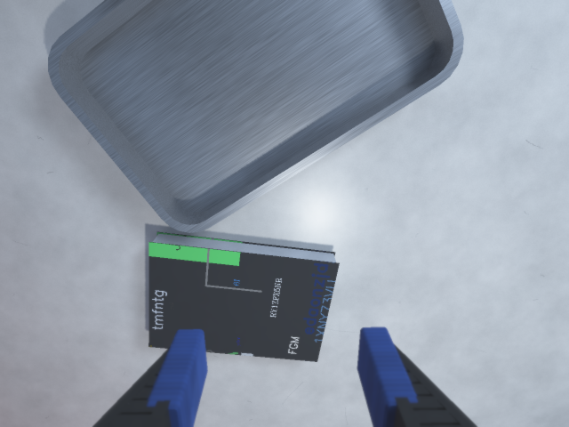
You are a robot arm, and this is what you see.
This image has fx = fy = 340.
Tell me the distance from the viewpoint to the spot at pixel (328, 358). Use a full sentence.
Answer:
Along the camera's viewing axis, the spot at pixel (328, 358) is 41.1 cm out.
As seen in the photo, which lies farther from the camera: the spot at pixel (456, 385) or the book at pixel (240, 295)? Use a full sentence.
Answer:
Of the spot at pixel (456, 385) and the book at pixel (240, 295), the one sitting further away is the spot at pixel (456, 385).
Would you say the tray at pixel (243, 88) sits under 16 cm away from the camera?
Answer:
no
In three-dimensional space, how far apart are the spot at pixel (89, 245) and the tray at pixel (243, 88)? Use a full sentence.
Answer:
The real-world distance between the spot at pixel (89, 245) and the tray at pixel (243, 88) is approximately 22.1 cm.
